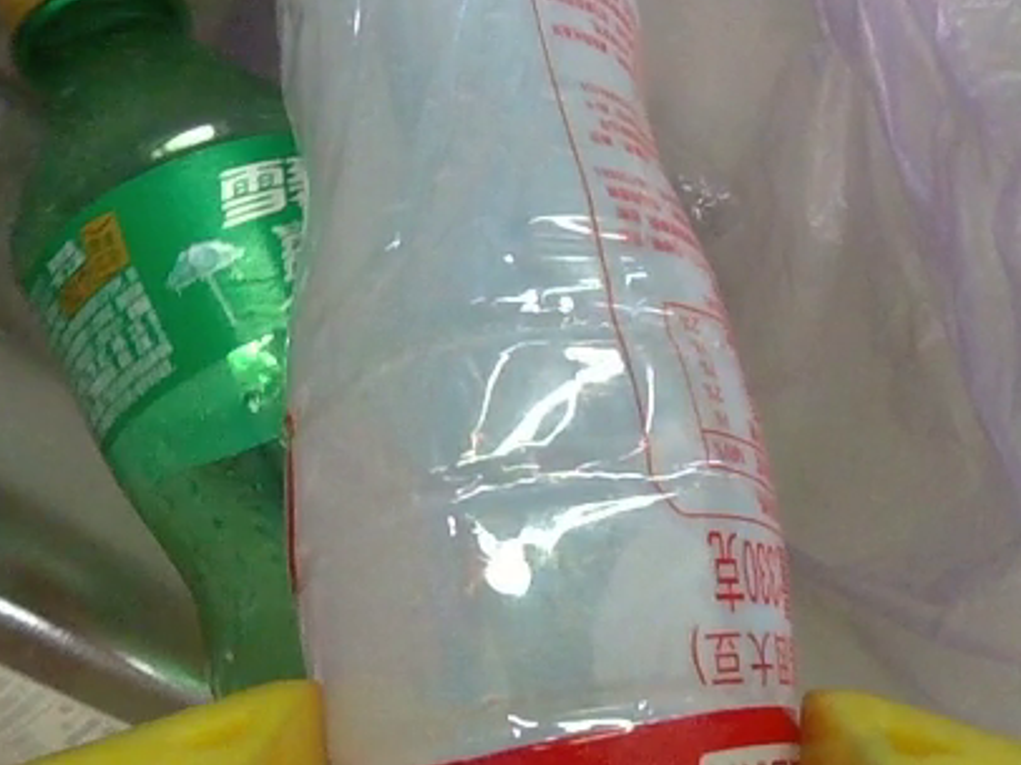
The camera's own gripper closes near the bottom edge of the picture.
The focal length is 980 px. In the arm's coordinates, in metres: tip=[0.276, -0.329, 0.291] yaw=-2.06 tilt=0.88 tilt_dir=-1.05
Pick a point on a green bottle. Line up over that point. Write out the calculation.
Green bottle: at (187, 174)
Where the gripper would land: (561, 740)
Offset right in the picture ≈ -0.031 m
Offset up in the picture ≈ 0.069 m
Picture right, in the arm's axes = (cos(yaw), sin(yaw)) = (cos(-2.06), sin(-2.06)) = (-0.470, -0.883)
Picture up, in the arm's axes = (-sin(yaw), cos(yaw)) = (0.883, -0.470)
Move = offset right · picture right + offset up · picture up = -0.031 · (-0.470, -0.883) + 0.069 · (0.883, -0.470) = (0.075, -0.005) m
Target = tip + move = (0.276, -0.329) + (0.075, -0.005) = (0.351, -0.334) m
Length of the move = √(0.075² + (-0.005)²) = 0.075 m
Lined up to begin with (within 0.02 m)? 0.075 ≥ 0.02, so no
